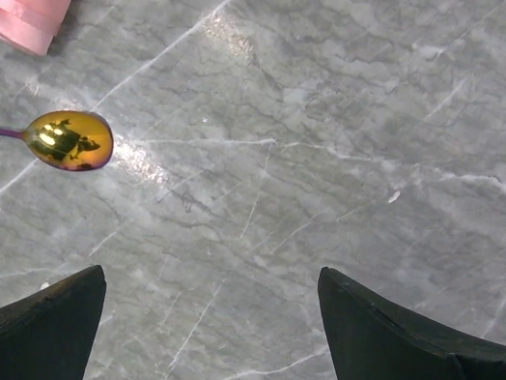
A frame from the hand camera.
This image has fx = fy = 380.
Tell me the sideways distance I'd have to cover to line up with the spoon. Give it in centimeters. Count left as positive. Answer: +9.4
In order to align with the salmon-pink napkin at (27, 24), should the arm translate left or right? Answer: left
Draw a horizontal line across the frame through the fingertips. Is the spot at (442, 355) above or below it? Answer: below
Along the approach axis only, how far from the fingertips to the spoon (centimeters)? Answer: 12.2
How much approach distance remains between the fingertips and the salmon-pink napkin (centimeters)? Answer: 15.8
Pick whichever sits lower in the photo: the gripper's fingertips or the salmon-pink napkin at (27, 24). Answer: the gripper's fingertips
